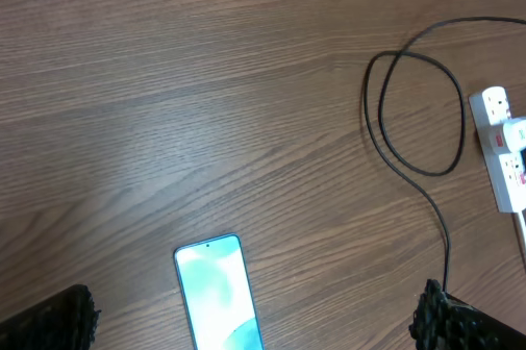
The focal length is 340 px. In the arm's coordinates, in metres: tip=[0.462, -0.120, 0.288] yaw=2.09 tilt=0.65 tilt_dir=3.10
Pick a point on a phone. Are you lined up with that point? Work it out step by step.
Phone: pixel (208, 260)
Going straight down, the gripper lands at: (158, 235)
Error right in the image ≈ 0.054 m
Error up in the image ≈ -0.029 m
Image right, in the arm's axes = (cos(yaw), sin(yaw)) = (cos(2.09), sin(2.09)) = (-0.496, 0.868)
Image up, in the arm's axes = (-sin(yaw), cos(yaw)) = (-0.868, -0.496)
Move = error right × image right + error up × image up = 0.054 × (-0.496, 0.868) + (-0.029) × (-0.868, -0.496) = (-0.002, 0.061) m
Target = tip + move = (0.462, -0.120) + (-0.002, 0.061) = (0.460, -0.059) m
Length of the move = √((-0.002)² + 0.061²) = 0.061 m
Lined up (within 0.02 m)? 0.061 ≥ 0.02, so no
